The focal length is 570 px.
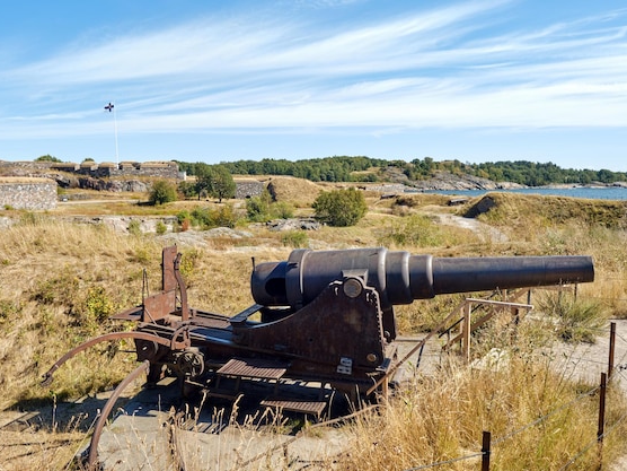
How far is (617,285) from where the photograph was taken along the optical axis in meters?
10.1

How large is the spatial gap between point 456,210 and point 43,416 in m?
28.1

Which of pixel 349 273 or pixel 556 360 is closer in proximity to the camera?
pixel 349 273

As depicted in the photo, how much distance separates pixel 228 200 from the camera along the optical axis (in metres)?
44.6

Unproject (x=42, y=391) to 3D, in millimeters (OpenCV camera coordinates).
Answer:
(-3277, 1880, 6790)

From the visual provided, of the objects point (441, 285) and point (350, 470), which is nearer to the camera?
point (350, 470)

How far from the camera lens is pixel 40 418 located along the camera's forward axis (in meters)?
6.05

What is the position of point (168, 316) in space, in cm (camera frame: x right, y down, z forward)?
(-150, 84, 584)

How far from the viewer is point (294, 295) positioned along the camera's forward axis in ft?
17.0

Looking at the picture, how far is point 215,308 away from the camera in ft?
31.7

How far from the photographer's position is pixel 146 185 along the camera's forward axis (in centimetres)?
4654

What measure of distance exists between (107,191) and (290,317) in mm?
43081

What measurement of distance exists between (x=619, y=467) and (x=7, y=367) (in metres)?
7.03

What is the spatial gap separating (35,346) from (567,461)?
6.90m

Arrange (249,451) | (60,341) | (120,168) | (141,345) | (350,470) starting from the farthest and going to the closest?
1. (120,168)
2. (60,341)
3. (141,345)
4. (249,451)
5. (350,470)

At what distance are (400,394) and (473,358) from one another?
134cm

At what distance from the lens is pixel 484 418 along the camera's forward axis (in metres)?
4.03

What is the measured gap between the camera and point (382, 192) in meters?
57.2

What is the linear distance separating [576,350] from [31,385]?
6.84m

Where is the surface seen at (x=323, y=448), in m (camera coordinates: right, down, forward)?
(0.08, 1.72, 4.58)

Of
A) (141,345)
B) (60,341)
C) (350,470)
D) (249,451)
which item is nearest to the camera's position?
(350,470)

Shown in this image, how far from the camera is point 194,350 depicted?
5.39m

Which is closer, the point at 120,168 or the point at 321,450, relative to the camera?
the point at 321,450
